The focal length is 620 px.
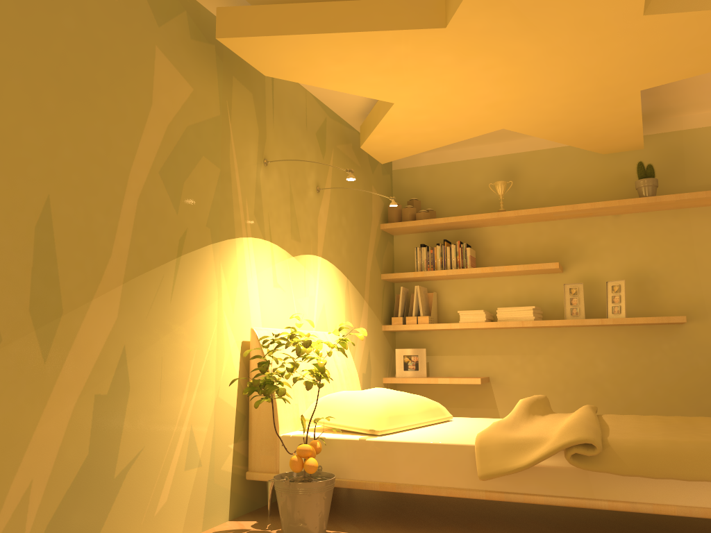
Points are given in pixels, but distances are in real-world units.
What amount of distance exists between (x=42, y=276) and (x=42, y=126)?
1.65 feet

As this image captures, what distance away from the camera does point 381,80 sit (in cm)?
317

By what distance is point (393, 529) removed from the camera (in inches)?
105

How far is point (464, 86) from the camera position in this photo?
326cm

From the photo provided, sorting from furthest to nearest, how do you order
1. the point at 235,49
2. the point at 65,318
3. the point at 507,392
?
the point at 507,392
the point at 235,49
the point at 65,318

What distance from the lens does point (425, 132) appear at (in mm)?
3938

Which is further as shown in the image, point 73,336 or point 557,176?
point 557,176

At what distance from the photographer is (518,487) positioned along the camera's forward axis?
2.43m

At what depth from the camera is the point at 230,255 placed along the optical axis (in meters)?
2.99

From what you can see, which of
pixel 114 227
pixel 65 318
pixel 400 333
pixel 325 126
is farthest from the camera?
pixel 400 333

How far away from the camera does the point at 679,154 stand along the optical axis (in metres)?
4.34

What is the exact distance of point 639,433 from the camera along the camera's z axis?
2.49 m

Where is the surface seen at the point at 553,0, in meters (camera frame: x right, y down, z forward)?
(0.80, -1.07, 2.47)

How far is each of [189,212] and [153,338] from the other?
595mm

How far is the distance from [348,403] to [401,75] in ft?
5.46

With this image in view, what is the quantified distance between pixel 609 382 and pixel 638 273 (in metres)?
0.79

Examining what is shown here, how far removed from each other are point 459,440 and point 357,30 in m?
1.83

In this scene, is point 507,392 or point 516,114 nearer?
point 516,114

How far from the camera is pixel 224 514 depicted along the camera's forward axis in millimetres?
2812

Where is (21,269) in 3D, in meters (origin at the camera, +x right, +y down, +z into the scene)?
(-1.06, 0.01, 1.95)

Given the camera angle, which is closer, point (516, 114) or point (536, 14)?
point (536, 14)

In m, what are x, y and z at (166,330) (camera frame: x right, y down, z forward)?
(-0.78, 0.26, 2.54)

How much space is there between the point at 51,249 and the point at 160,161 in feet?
2.21
